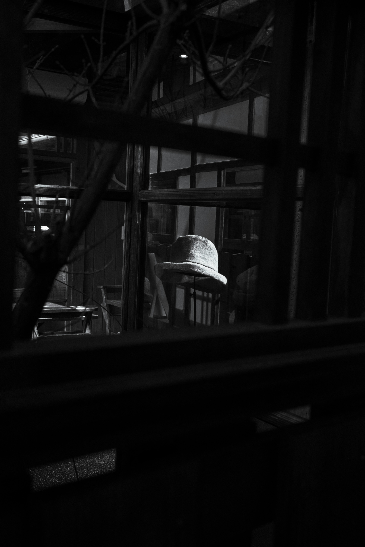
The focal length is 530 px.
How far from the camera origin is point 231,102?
8.86ft

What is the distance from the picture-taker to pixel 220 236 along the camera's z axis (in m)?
2.86

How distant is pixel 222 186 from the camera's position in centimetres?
277

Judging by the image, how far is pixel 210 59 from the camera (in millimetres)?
2711

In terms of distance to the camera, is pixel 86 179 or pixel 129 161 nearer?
pixel 86 179

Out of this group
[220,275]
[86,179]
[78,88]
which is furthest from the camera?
[78,88]

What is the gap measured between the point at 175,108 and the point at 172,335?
2.56m

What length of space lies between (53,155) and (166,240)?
870 millimetres

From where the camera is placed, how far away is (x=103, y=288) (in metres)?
3.68

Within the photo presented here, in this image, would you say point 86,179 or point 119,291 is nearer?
point 86,179

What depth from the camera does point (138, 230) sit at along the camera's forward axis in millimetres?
3412

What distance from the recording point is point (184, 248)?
2998 millimetres

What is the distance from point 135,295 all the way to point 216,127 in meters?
1.23

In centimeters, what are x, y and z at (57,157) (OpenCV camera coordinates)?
(-77, -72, 329)

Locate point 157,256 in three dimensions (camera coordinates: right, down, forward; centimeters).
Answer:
(-15, -11, 331)

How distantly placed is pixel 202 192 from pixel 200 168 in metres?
0.18

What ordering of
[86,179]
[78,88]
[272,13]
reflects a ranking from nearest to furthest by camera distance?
[86,179]
[272,13]
[78,88]

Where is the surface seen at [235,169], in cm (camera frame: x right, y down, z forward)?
(27, -52, 268)

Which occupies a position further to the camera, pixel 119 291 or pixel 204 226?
pixel 119 291

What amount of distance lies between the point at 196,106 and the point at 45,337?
5.53 feet

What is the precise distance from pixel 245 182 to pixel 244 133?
36 cm

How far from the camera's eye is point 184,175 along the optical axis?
10.1 feet

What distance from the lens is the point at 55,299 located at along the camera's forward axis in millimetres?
3684
